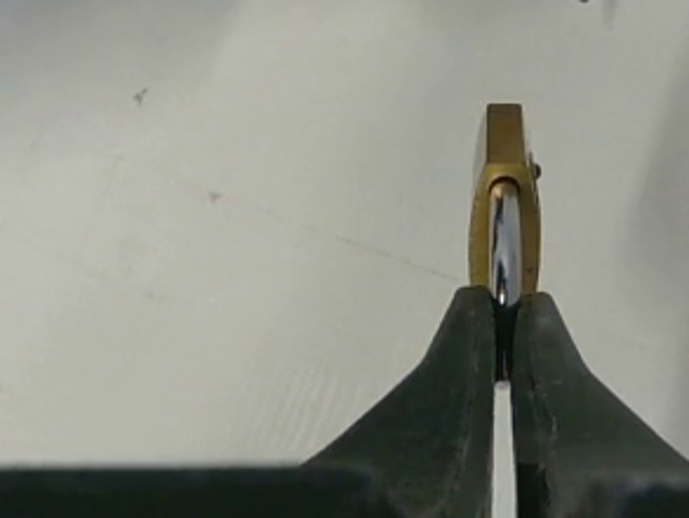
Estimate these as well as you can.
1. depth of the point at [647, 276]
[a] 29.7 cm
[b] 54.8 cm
[a]
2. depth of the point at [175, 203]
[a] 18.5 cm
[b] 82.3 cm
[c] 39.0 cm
[c]
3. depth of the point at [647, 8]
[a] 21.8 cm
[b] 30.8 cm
[b]
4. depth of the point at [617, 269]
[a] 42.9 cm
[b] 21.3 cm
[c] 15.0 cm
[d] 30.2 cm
[d]
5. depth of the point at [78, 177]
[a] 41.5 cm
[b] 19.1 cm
[a]
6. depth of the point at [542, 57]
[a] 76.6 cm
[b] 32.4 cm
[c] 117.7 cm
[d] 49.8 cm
[b]
